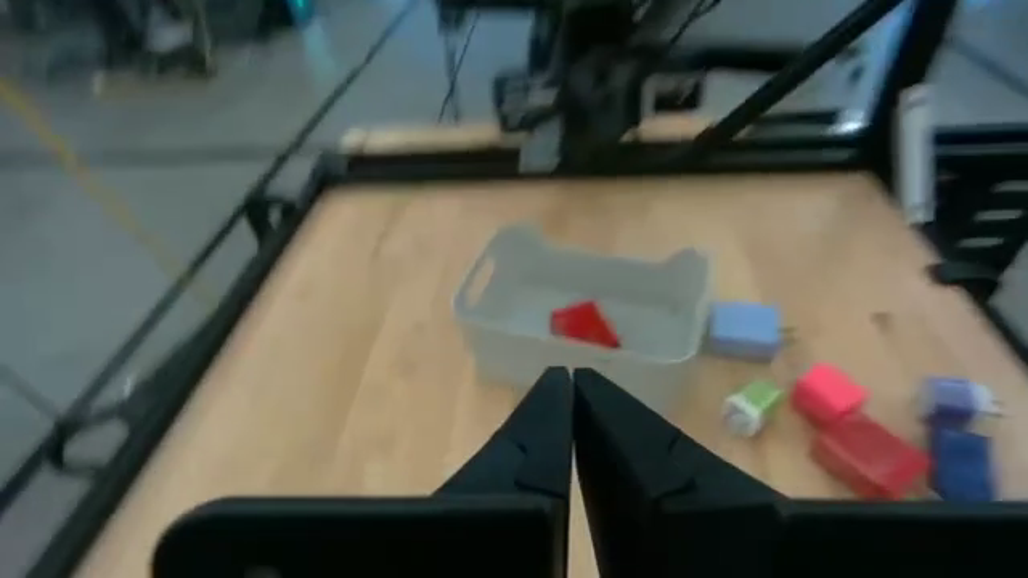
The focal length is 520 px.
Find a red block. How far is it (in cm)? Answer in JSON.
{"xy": [580, 323], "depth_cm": 45.4}
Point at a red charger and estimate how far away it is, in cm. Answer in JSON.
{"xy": [829, 395], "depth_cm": 39.0}
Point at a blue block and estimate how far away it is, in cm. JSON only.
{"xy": [744, 336], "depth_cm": 44.0}
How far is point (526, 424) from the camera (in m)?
0.078
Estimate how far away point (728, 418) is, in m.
0.413
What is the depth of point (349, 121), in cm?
266.6
